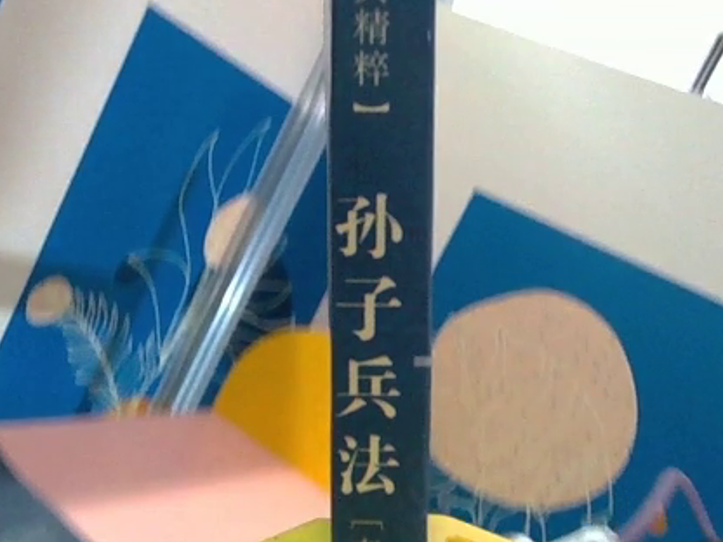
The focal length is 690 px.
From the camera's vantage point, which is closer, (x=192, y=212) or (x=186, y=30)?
(x=186, y=30)

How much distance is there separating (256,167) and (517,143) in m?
0.319

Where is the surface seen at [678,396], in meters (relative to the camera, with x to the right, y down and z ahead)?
(0.315, 0.125, 0.667)

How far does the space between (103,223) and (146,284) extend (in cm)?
11.1

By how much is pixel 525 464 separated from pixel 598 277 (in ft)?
0.702

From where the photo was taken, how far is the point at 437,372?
2.550 ft

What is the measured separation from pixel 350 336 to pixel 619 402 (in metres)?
0.694

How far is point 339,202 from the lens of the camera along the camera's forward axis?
6.2cm

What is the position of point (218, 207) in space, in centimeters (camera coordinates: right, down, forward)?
(-17.4, -7.7, 83.8)

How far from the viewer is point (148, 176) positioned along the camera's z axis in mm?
730

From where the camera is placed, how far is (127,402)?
34.00 inches

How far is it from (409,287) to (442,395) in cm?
72.8

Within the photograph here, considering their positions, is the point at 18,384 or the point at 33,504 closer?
the point at 33,504

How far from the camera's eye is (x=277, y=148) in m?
0.872

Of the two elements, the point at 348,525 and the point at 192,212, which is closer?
the point at 348,525

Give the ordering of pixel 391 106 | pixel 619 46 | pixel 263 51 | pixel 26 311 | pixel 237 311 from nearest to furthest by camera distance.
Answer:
pixel 391 106
pixel 26 311
pixel 263 51
pixel 237 311
pixel 619 46

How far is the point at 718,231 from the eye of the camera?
0.673 metres

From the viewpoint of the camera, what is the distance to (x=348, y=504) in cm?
6.2

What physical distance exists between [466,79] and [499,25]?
0.233 ft

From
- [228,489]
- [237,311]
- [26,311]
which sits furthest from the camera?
[237,311]

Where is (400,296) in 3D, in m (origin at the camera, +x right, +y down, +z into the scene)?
(0.004, 0.002, 0.061)

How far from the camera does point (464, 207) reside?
2.602 feet

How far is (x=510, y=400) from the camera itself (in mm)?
738
